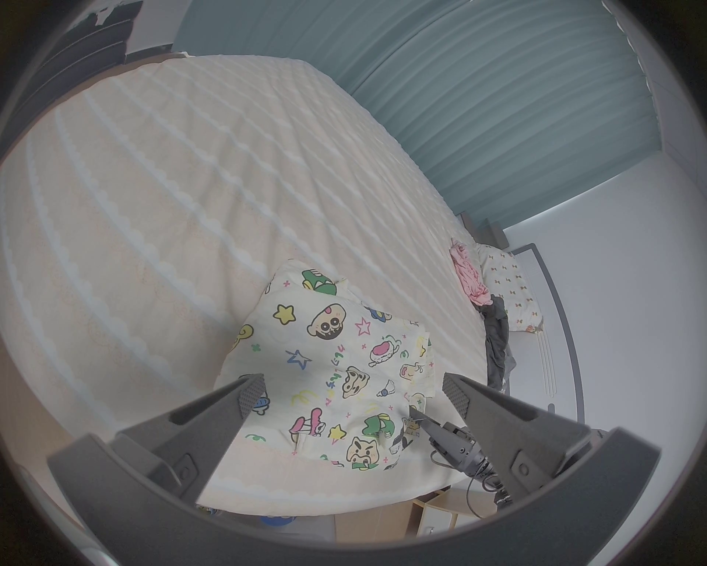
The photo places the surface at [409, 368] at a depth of 29.9 centimeters.
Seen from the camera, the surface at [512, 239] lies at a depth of 138.8 centimeters.
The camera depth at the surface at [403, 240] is 51.3 centimeters.
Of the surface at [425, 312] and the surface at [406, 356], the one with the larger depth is the surface at [425, 312].
